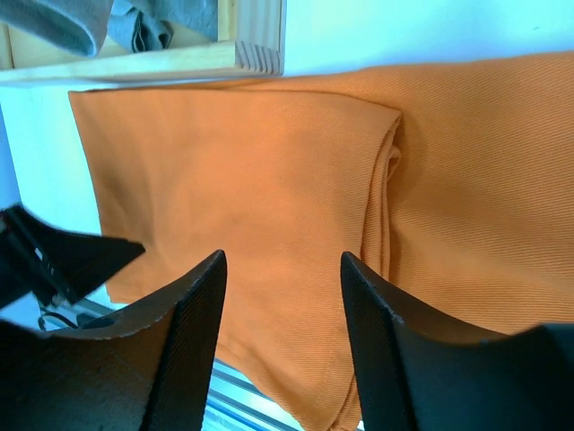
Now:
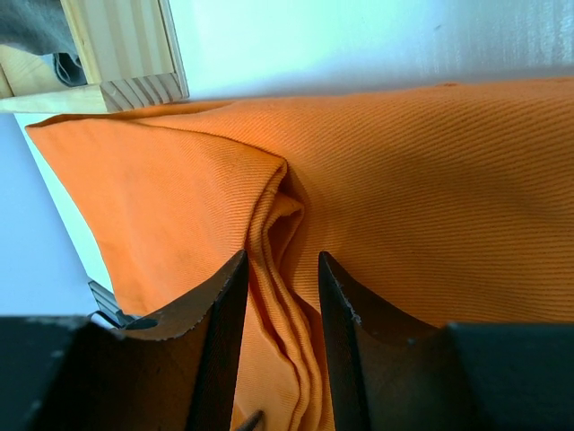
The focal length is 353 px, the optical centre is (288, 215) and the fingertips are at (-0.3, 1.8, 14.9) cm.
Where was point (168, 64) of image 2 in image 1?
[276, 43]
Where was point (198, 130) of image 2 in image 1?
[316, 90]
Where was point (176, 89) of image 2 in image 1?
[277, 65]
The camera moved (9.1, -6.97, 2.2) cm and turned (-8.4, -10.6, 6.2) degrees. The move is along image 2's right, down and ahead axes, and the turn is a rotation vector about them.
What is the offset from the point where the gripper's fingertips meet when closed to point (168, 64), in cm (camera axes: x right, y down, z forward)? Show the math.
Same point in image 1: (276, 43)
Lens distortion: small
With the camera's turn undone = (276, 43) rotated by (8.4, 10.6, -6.2) degrees = (320, -29)
Shift in x = 320 - 168 = 152 px
Pixels from centre = 320 - 288 = 32 px
Depth = (focal length × move right - pixels from centre × move ahead) / shift = (353 × 9.1 - 32 × 2.2) / 152 = (3212.3 - 70.4) / 152 = 3141.9 / 152 = 20.7 cm
Right of the camera = (x - centre x) × depth / focal length = (168 - 288) × 20.7 / 353 = -7.0 cm
Down from the camera = (y - centre y) × depth / focal length = (64 - 215) × 20.7 / 353 = -8.9 cm
Offset = (right, down, depth) - fingertips = (-7.0, -8.9, 20.7) - (-0.3, 1.8, 14.9) = (-6.7, -10.7, 5.8) cm
Would closing now pinch that exact spot? no
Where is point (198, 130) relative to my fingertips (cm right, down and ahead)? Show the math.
Same point in image 1: (316, 90)
Lens distortion: small
With the camera's turn undone = (316, 90) rotated by (8.4, 10.6, -6.2) degrees = (369, 17)
Shift in x = 369 - 198 = 171 px
Pixels from centre = 369 - 288 = 81 px
Depth = (focal length × move right - pixels from centre × move ahead) / shift = (353 × 9.1 - 81 × 2.2) / 171 = (3212.3 - 178.2) / 171 = 3034.1 / 171 = 17.7 cm
Right of the camera = (x - centre x) × depth / focal length = (198 - 288) × 17.7 / 353 = -4.5 cm
Down from the camera = (y - centre y) × depth / focal length = (130 - 215) × 17.7 / 353 = -4.3 cm
Offset = (right, down, depth) - fingertips = (-4.5, -4.3, 17.7) - (-0.3, 1.8, 14.9) = (-4.2, -6.1, 2.8) cm
Would closing now pinch that exact spot? no
